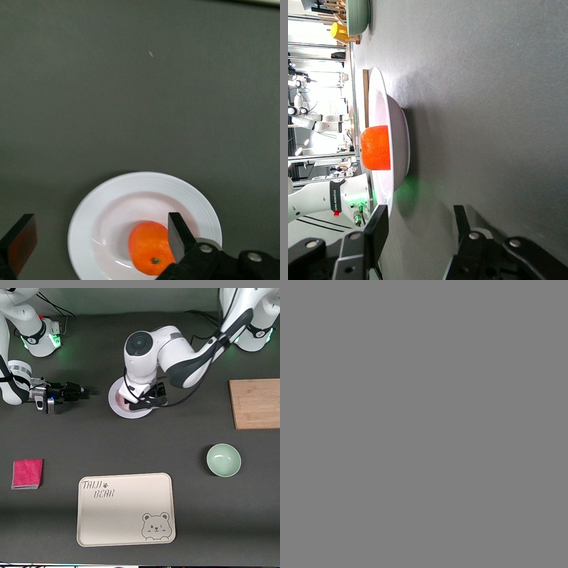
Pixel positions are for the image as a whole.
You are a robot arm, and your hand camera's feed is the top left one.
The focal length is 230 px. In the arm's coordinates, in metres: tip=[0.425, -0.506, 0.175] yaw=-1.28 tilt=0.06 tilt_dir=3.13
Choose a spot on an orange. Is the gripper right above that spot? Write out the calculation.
Orange: pixel (149, 247)
Where the gripper would land: (112, 166)
Offset right in the image ≈ 0.049 m
Offset up in the image ≈ -0.096 m
Image right, in the arm's axes = (cos(yaw), sin(yaw)) = (cos(-1.28), sin(-1.28)) = (0.287, -0.958)
Image up, in the arm's axes = (-sin(yaw), cos(yaw)) = (0.958, 0.287)
Move = offset right × image right + offset up × image up = 0.049 × (0.287, -0.958) + (-0.096) × (0.958, 0.287) = (-0.078, -0.074) m
Target = tip + move = (0.425, -0.506) + (-0.078, -0.074) = (0.347, -0.580) m
Length of the move = √((-0.078)² + (-0.074)²) = 0.108 m
Lined up (within 0.02 m)? 0.108 ≥ 0.02, so no
